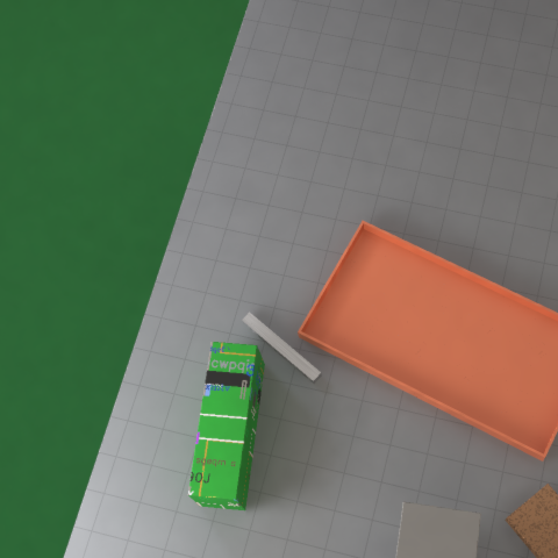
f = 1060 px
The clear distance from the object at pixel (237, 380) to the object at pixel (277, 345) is 0.02 metres.
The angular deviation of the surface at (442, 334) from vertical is 90°.
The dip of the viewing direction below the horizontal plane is 68°.
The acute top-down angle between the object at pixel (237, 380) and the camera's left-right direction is 83°.
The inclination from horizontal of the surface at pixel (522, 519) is 0°.
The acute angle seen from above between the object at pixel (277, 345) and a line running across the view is 43°.
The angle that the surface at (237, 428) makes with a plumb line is 90°.
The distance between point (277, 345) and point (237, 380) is 0.10 metres.
